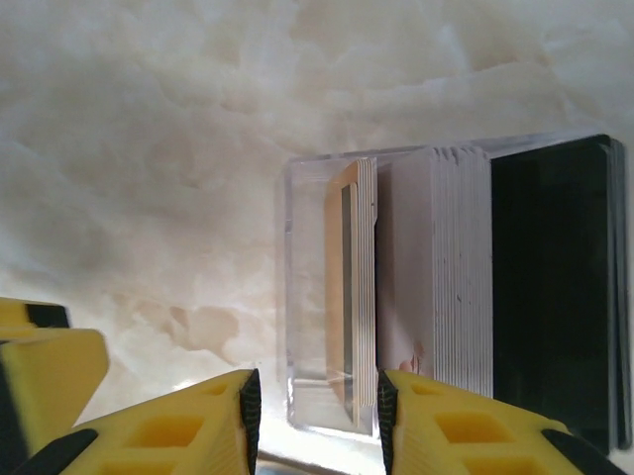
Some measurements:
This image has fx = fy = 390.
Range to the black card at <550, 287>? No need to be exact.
The camera's distance to the black card at <550, 287> comes out to 12 centimeters.
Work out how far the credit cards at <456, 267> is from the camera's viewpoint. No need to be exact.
Relative to the camera, the credit cards at <456, 267> sit at a depth of 12 centimeters.
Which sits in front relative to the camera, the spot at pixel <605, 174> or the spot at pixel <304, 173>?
Measured from the camera, the closer of the spot at pixel <605, 174> and the spot at pixel <304, 173> is the spot at pixel <605, 174>.
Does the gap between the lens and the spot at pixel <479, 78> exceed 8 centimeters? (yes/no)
yes
